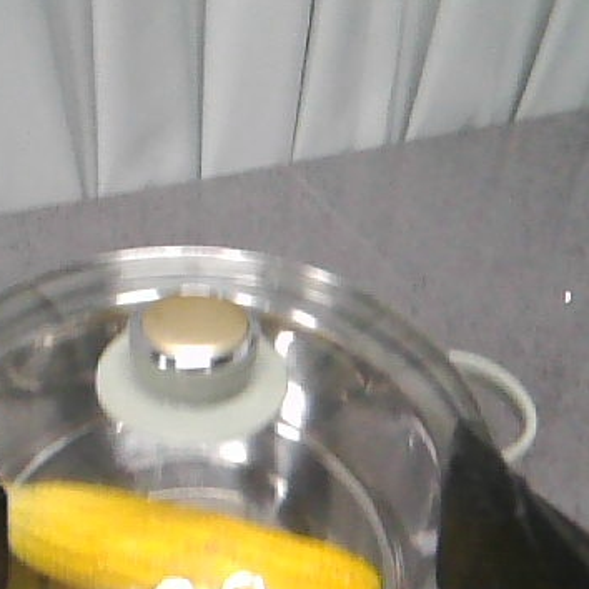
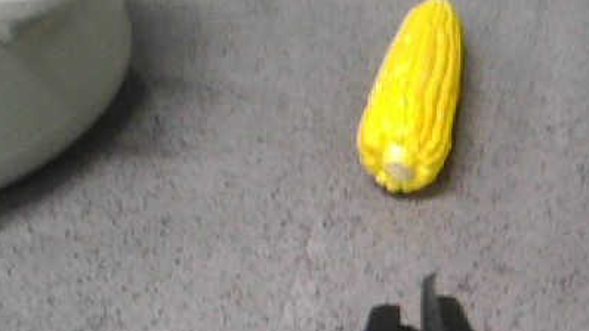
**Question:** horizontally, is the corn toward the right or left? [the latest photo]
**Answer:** Right

